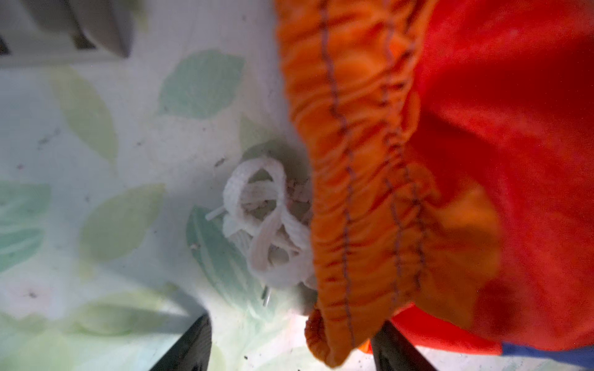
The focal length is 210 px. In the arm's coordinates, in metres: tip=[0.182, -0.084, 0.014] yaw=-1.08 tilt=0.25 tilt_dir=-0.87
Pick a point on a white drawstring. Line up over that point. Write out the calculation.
White drawstring: pixel (250, 241)
Where the gripper would land: (284, 305)
Error right in the picture ≈ -0.013 m
Error up in the picture ≈ 0.039 m
Picture right, in the arm's axes = (cos(yaw), sin(yaw)) = (cos(-1.08), sin(-1.08)) = (0.471, -0.882)
Picture up, in the arm's axes = (-sin(yaw), cos(yaw)) = (0.882, 0.471)
Move = error right × picture right + error up × picture up = -0.013 × (0.471, -0.882) + 0.039 × (0.882, 0.471) = (0.028, 0.030) m
Goal = tip + move = (0.182, -0.084) + (0.028, 0.030) = (0.210, -0.054) m
Distance to move = √(0.028² + 0.030²) = 0.041 m
Lined up before the move (within 0.02 m)? 0.041 ≥ 0.02, so no
